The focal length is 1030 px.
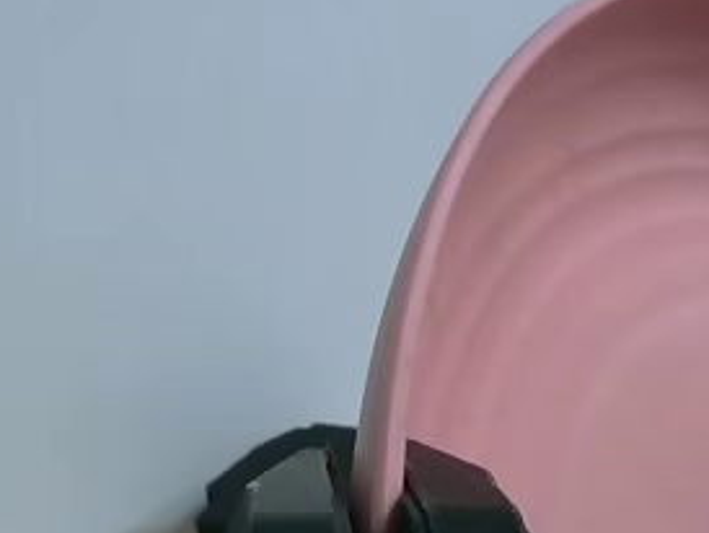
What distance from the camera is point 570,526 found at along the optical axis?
12.8 centimetres

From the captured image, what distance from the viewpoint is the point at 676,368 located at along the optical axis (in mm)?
151

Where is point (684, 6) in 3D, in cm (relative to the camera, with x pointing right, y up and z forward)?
(4.5, 3.6, 15.2)

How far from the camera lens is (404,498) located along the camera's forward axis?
0.08 m

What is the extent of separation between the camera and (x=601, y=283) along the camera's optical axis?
0.15 m

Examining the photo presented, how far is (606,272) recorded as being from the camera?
0.15 meters

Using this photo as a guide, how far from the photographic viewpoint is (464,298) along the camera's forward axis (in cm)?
12.8

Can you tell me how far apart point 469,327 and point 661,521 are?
0.123 feet

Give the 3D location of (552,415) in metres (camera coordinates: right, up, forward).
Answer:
(0.025, -0.019, 0.134)

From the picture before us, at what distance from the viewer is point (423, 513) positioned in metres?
0.08

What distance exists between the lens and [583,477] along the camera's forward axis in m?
0.13

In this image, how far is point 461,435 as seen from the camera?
123mm

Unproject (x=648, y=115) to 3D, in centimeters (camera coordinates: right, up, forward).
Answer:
(4.2, 2.1, 15.5)
